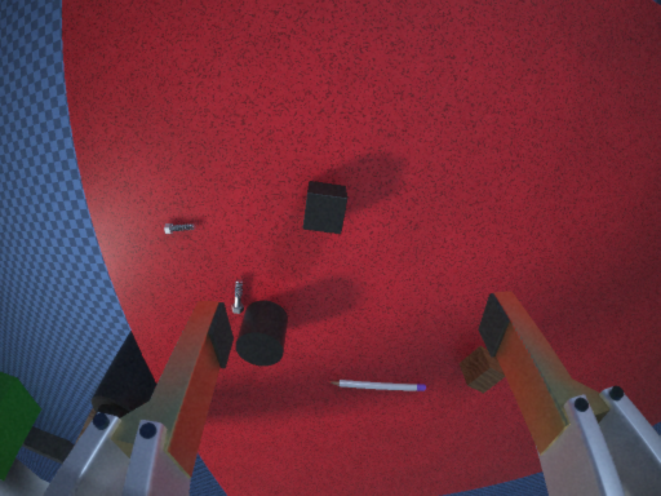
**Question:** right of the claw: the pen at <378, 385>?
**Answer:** Yes.

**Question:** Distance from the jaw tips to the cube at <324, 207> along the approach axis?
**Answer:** 11.2 centimeters.

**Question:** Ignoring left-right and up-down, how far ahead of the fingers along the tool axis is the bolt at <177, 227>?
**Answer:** 13.3 centimeters.

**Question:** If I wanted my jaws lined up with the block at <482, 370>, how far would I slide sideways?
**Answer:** 14.3 centimeters right.

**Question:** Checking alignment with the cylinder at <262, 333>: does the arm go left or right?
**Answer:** Left.

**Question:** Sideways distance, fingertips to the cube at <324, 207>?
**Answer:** 1.3 centimeters left.

